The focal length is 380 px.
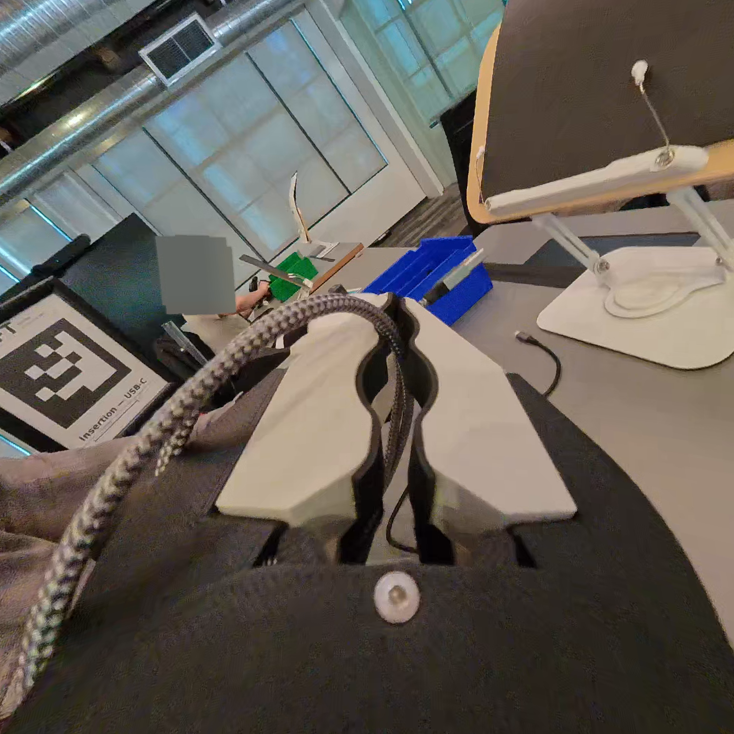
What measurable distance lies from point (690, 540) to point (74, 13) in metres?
3.861

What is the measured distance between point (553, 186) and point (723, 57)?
128mm

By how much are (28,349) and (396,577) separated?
895 mm

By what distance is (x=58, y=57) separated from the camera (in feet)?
8.591

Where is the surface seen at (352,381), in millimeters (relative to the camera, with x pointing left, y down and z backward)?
(3, 3, -92)

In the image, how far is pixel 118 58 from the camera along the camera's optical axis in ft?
12.143

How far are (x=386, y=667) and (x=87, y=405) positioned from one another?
0.882 metres

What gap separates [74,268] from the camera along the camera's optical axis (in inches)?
131.27

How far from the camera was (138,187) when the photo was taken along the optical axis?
459.4 cm

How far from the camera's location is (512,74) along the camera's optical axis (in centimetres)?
38.1

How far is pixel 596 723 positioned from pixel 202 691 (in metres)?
0.043

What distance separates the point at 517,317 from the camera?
1.748ft

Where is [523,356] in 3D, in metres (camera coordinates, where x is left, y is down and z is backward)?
(-0.203, -0.016, -0.465)

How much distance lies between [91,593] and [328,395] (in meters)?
0.049

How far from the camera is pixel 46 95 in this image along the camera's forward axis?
146.71 inches

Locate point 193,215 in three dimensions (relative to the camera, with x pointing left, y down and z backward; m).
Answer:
(2.166, -1.969, -4.867)

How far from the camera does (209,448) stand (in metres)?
0.079

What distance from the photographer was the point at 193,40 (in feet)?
11.682
